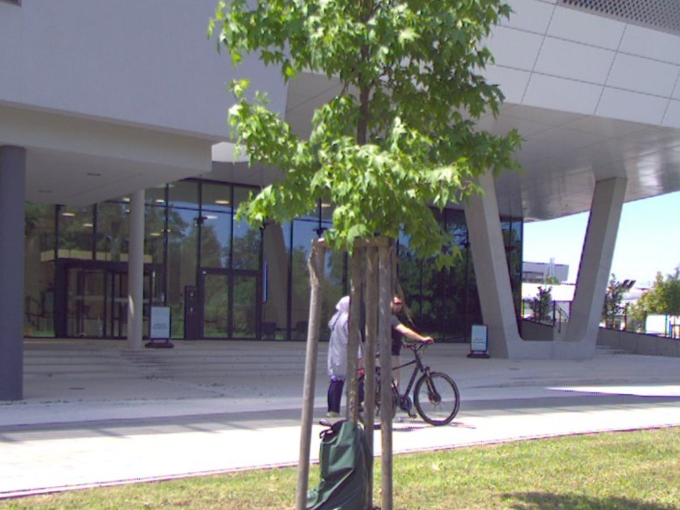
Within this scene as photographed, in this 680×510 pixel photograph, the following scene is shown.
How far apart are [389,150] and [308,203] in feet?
1.98

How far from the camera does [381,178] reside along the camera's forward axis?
4.90 m

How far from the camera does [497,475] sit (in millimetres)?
7649

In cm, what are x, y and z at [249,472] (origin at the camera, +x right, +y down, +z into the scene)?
(-81, 188, 771)

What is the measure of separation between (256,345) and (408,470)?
21429 millimetres

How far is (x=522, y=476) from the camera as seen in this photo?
7671mm

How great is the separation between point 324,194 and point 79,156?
1089cm

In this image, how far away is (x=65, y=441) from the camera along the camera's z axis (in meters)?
9.17

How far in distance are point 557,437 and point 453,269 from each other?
5722 mm

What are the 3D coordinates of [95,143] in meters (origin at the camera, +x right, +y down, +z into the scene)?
(-4.34, -1.89, 15.53)

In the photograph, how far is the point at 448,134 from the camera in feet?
18.4

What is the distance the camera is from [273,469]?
25.5 feet

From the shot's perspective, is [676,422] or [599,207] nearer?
[676,422]

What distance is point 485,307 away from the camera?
3139 cm

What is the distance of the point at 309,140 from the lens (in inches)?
218

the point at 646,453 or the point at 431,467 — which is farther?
the point at 646,453

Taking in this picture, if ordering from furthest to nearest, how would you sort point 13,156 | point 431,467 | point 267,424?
1. point 13,156
2. point 267,424
3. point 431,467

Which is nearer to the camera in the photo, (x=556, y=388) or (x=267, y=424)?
(x=267, y=424)

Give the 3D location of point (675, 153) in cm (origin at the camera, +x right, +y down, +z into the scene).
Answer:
(1155, -334, 3181)

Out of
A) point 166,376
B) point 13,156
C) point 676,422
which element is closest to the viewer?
point 676,422

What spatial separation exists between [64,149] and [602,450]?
10195 millimetres

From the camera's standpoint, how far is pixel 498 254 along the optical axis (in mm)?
30751

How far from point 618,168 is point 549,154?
405 centimetres
